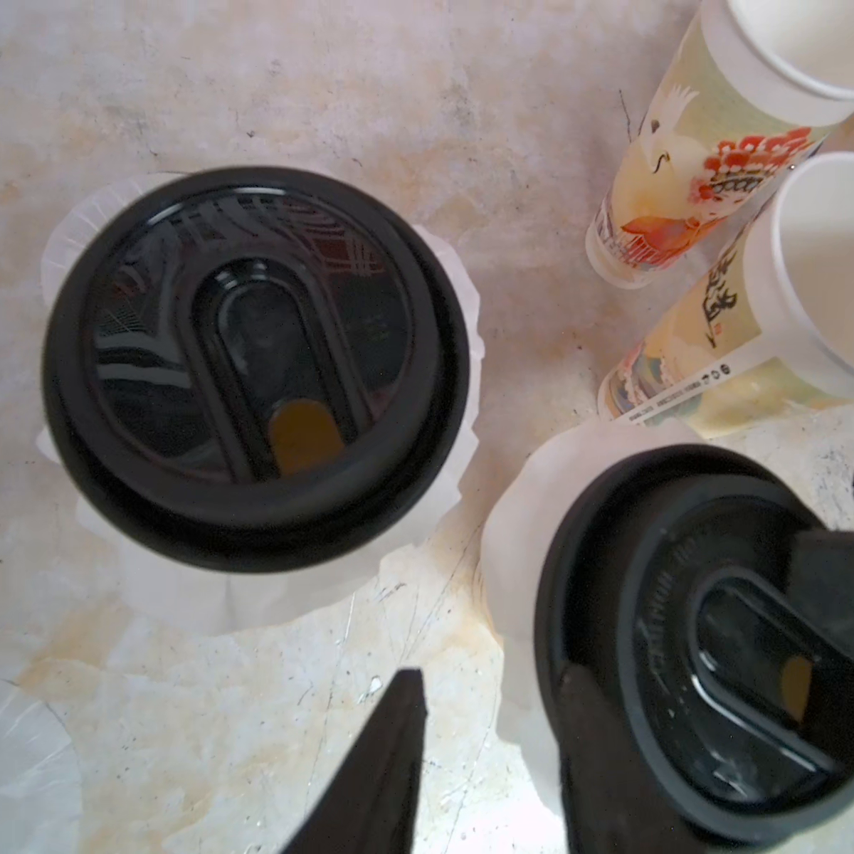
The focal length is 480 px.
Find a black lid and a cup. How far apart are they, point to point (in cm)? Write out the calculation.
Black lid: at (255, 345), depth ≈ 9.8 cm
Cup: at (776, 66), depth ≈ 18.2 cm
Difference in the image plane ≈ 19.3 cm
Depth difference = 18.2 − 9.8 = 8.4 cm
Distance = √(difference in the image plane² + depth difference²) = √(19.3² + 8.4²) = 21.0 cm
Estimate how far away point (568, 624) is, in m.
0.110
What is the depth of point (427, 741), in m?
0.254
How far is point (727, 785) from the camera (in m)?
0.097
